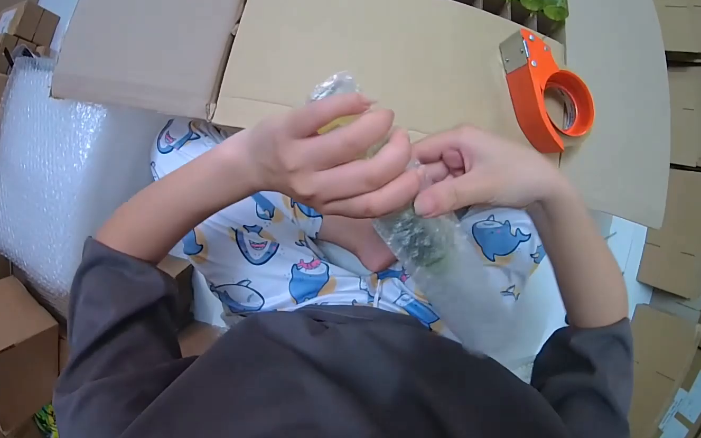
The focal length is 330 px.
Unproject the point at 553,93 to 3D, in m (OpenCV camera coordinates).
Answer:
(0.282, -0.166, 0.359)

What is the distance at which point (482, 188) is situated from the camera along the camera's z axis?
7.84 inches

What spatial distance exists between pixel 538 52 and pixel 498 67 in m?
0.07

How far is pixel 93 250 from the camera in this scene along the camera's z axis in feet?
0.76

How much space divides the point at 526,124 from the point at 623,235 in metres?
0.52

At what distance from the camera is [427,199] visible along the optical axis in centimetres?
19.3

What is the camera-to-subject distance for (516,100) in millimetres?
353

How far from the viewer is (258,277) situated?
435 mm

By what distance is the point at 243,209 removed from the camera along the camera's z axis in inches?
16.50

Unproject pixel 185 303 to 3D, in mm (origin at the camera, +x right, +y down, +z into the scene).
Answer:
(-324, 171, 574)

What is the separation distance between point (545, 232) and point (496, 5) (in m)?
0.35

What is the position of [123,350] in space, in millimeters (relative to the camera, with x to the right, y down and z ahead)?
(-169, 103, 189)

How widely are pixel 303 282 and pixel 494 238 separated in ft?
0.95

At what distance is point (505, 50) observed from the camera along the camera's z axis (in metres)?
0.34

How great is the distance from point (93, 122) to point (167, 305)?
243 mm

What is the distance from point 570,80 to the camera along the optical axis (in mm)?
302

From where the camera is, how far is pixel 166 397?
17.4cm
